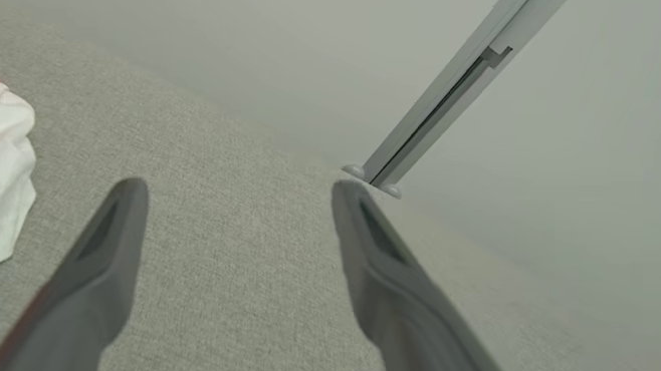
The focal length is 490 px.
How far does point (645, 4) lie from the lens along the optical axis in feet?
2.17

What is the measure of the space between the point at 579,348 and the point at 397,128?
402 millimetres

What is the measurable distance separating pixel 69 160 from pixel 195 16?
1.499 feet

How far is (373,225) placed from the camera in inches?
3.65

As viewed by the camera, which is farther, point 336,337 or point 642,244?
point 642,244

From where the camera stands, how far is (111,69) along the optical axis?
0.37 metres

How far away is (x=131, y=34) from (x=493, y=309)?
0.57 m

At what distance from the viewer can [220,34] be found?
26.22 inches

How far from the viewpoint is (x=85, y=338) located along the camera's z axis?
70 millimetres

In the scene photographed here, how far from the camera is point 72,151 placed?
0.26 m

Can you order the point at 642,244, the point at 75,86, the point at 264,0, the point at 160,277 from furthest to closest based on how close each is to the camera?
the point at 642,244 > the point at 264,0 > the point at 75,86 > the point at 160,277

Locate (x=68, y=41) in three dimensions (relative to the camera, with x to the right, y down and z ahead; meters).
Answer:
(-0.213, -0.118, 0.369)

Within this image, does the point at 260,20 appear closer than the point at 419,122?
Yes

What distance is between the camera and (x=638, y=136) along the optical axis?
30.12 inches

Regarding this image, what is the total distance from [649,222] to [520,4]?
42.9 centimetres

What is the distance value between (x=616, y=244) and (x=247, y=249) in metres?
0.78

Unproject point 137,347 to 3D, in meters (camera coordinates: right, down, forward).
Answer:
(-0.082, 0.069, 0.202)

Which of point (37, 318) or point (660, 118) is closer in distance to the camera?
point (37, 318)

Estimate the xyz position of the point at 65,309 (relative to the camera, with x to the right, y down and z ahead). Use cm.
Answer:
(-3.9, 1.9, 6.9)

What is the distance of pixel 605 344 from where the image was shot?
0.49 meters

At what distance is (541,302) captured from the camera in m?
0.48

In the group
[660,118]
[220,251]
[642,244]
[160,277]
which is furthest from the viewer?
[642,244]

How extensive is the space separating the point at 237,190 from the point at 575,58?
0.57 metres
